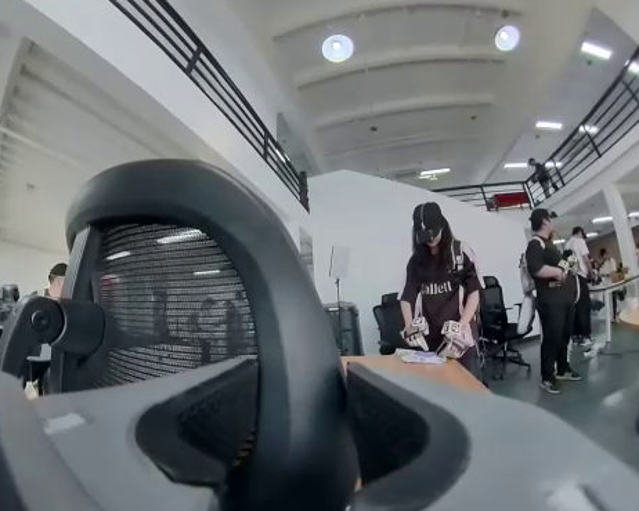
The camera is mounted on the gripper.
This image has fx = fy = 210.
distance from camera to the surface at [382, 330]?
approx. 2.35 meters
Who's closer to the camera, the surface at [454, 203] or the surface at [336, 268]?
the surface at [336, 268]
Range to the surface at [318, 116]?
approx. 5.09 meters
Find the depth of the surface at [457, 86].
approx. 3.99 meters
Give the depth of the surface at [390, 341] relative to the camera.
approx. 2.27 meters
